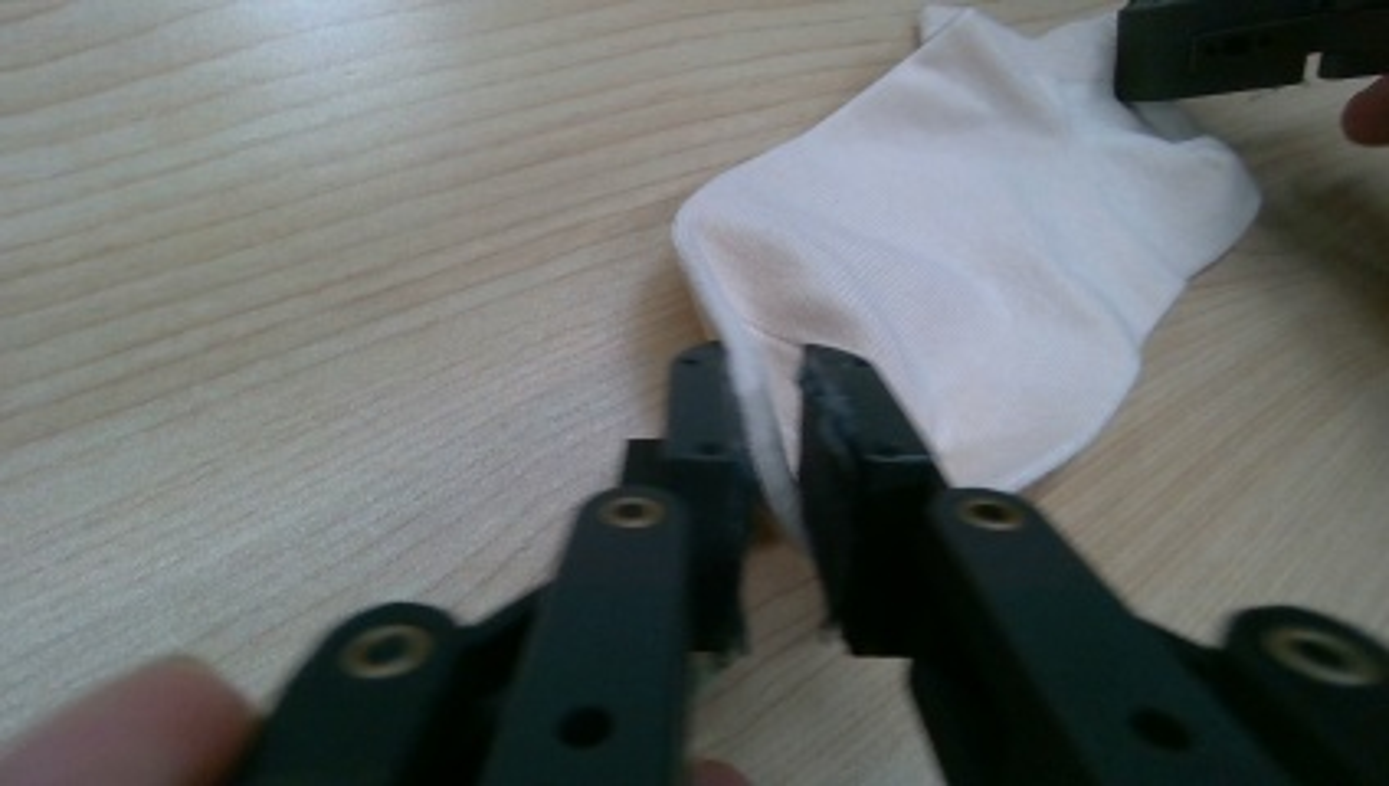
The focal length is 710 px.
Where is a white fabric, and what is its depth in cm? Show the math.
Location: (964, 260)
Edge pixels: (830, 117), (1090, 438)
Apparent size = √((1090 - 830)² + (438 - 117)²) = 413 px
Actual size ≈ 8.4 cm
Distance = focal length × actual size / apparent size = 710 × 8.4 / 413 = 14.4 cm
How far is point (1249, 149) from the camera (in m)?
0.207
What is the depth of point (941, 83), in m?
0.166
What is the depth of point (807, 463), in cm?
9.3
